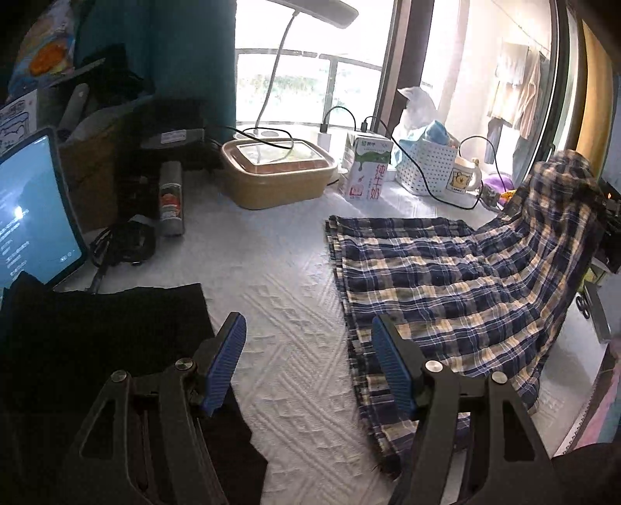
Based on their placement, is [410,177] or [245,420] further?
[410,177]

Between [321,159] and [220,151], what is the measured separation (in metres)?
0.147

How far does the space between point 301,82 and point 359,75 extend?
20.05 inches

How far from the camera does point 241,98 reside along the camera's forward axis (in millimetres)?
1447

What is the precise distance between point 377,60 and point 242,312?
2221 mm

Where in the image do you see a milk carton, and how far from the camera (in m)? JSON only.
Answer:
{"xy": [367, 171], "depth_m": 0.346}

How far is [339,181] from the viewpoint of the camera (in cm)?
38.3

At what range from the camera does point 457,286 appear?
0.799ft

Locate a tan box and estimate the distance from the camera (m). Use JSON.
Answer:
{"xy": [276, 175], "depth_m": 0.278}

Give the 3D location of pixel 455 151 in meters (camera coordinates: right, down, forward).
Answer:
(0.288, -0.207, 0.369)

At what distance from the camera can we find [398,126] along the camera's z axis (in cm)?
41.1

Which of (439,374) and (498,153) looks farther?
(498,153)

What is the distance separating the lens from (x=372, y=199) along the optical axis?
383mm

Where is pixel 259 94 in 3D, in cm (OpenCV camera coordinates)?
(-36.3, -122.2, 147.1)

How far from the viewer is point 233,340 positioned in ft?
0.317

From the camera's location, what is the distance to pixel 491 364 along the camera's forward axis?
6.63 inches

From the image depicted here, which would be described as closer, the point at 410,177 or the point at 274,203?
the point at 274,203

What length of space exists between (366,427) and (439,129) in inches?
17.89

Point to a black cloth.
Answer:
(97, 334)

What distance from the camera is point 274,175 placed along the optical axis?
0.277m
